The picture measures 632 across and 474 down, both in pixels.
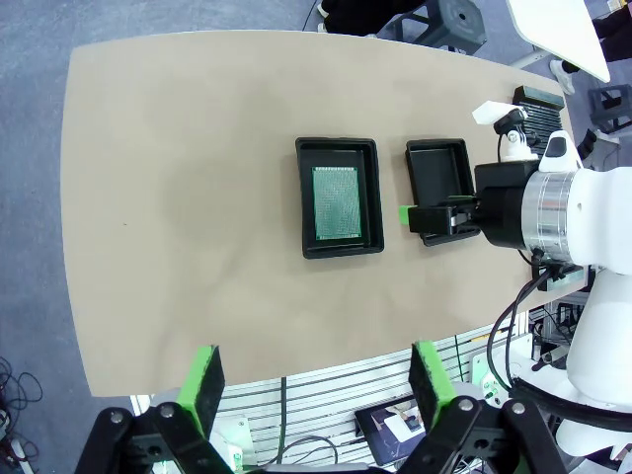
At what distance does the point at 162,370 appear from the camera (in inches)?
19.94

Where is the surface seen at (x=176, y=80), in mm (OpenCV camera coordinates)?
(-231, -263, 507)

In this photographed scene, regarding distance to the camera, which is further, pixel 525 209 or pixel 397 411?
pixel 397 411

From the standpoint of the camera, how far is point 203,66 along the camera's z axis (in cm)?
52.0

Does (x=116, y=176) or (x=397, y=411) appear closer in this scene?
(x=116, y=176)

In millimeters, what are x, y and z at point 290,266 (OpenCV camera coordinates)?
(-43, 39, 568)

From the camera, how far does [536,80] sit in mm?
747

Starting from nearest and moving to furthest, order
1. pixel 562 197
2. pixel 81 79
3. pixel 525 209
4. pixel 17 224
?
pixel 562 197 → pixel 525 209 → pixel 81 79 → pixel 17 224

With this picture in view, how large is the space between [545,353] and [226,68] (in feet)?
7.66

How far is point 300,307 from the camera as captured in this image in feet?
1.88

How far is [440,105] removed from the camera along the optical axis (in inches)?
25.70

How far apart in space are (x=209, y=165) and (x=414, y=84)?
41.8 centimetres

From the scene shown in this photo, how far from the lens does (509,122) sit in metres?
0.31

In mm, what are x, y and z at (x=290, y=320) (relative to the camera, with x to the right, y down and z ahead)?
(-44, 128, 568)

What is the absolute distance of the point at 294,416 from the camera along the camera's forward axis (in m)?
0.72

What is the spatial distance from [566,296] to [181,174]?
2.02 m

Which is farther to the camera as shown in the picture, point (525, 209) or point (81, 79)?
point (81, 79)

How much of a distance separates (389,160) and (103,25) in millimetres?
1488

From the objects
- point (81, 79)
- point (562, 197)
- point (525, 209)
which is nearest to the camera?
point (562, 197)

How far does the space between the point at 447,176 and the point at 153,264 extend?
551mm

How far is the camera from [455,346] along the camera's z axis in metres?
0.81

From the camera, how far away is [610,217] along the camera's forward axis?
0.686 ft

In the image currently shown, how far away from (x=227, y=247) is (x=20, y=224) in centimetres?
124.9
